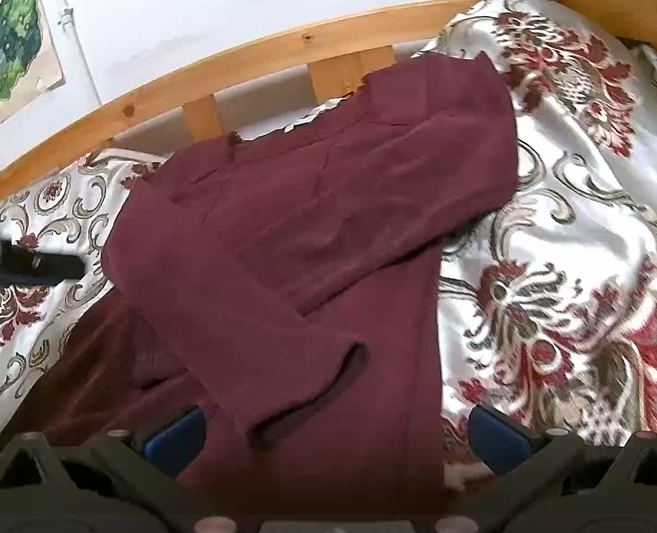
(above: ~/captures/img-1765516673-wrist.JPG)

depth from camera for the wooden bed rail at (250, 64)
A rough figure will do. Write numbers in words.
Five hundred twenty-two millimetres
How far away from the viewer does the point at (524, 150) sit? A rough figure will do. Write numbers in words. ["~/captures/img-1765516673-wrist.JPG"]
Two hundred eighty-six millimetres
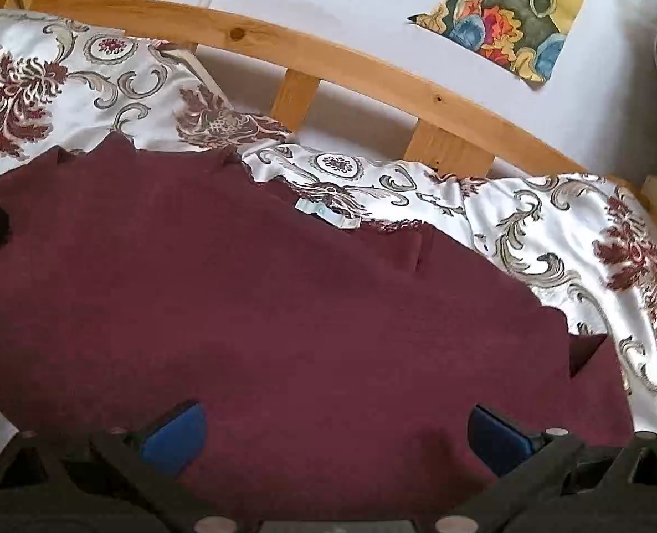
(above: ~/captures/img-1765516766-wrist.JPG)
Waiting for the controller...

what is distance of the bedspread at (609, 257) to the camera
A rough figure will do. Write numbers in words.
Three hundred thirty-eight millimetres
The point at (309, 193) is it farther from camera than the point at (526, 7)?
No
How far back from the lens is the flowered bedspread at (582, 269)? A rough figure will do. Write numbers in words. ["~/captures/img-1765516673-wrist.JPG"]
One hundred ninety-eight millimetres
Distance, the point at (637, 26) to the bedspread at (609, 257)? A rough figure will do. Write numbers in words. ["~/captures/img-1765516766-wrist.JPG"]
Five hundred twenty-four millimetres
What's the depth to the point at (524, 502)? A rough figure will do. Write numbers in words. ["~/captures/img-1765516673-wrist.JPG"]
Fifty-six millimetres
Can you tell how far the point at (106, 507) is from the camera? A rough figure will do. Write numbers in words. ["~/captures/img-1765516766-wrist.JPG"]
Fifty-one millimetres
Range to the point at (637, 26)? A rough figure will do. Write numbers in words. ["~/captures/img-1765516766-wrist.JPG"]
Four hundred eighty millimetres
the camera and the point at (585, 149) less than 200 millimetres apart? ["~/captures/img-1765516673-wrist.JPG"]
No
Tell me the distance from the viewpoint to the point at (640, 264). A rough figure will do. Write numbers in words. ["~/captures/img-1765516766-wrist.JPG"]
Three hundred fifty millimetres
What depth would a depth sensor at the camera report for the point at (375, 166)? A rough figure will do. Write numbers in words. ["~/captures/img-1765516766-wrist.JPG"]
Five hundred two millimetres
